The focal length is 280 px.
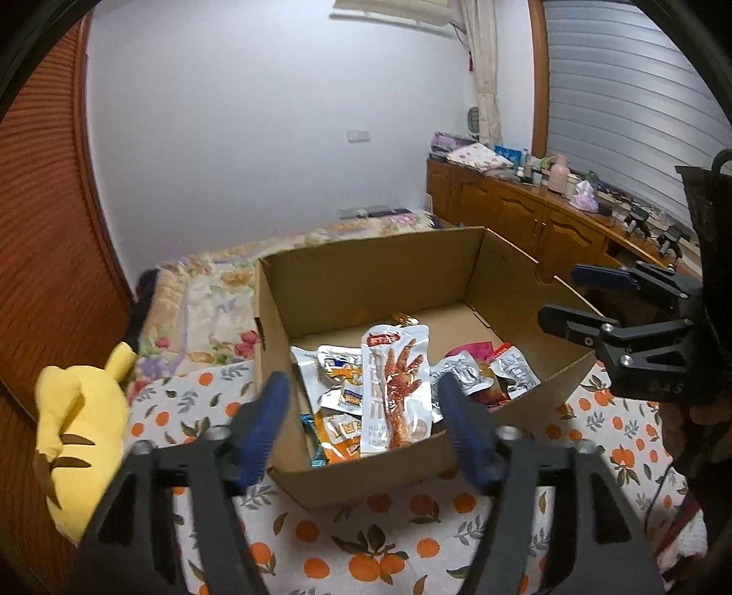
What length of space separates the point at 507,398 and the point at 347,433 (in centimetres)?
17.2

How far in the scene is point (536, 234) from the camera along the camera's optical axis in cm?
131.0

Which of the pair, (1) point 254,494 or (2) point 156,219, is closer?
(1) point 254,494

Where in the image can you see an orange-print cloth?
[366, 549]

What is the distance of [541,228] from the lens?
126.7cm

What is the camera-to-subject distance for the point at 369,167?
1962 mm

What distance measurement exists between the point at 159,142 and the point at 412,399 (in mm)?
2053

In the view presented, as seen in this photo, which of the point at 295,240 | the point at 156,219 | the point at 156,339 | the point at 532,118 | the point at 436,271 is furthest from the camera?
the point at 156,219

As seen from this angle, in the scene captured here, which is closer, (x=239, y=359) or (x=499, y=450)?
(x=499, y=450)

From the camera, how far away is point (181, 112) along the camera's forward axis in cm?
119.4

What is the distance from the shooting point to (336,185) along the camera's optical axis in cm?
195.9

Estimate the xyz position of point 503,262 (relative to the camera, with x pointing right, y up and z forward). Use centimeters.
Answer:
(18.2, 5.5, 33.5)

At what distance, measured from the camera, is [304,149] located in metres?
1.706

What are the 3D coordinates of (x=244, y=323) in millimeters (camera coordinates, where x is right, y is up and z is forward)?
(-370, -60, 815)

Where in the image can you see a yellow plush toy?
(78,435)

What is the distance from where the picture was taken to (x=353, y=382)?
0.262 m

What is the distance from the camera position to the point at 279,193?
182.5 cm

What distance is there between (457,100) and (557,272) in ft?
5.437

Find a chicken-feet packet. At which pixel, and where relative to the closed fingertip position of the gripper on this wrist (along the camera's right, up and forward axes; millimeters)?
(396, 389), offset (30, -46, 125)

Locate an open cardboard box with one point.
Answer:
[366,283]

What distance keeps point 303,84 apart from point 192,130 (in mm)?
788
